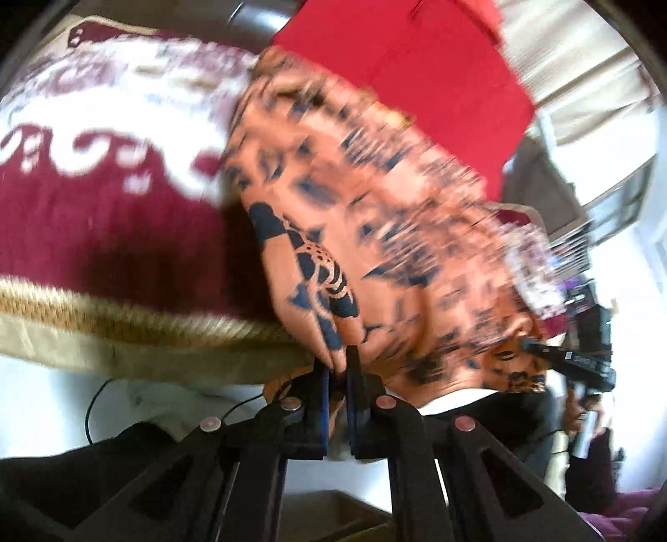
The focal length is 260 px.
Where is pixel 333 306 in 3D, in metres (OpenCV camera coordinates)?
(0.001, 0.008, 0.103)

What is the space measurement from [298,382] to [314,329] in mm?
20

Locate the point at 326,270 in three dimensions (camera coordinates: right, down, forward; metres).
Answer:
(-0.002, -0.006, 0.098)

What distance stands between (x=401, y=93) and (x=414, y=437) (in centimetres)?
59.5

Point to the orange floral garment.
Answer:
(375, 234)

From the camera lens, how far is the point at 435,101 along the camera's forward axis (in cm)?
45.0

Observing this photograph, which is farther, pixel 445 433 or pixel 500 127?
pixel 500 127

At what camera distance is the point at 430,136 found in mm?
497

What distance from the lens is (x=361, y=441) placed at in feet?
0.209

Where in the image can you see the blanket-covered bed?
(104, 234)

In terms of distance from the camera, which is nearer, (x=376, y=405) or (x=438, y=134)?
(x=376, y=405)

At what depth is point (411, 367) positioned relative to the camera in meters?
0.153

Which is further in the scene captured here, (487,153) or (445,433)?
(487,153)

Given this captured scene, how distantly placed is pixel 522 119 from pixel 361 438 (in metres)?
1.017

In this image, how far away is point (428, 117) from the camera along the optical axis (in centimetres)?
46.9

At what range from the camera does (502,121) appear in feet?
1.757

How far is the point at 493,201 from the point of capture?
26.89 inches

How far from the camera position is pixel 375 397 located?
0.077 metres
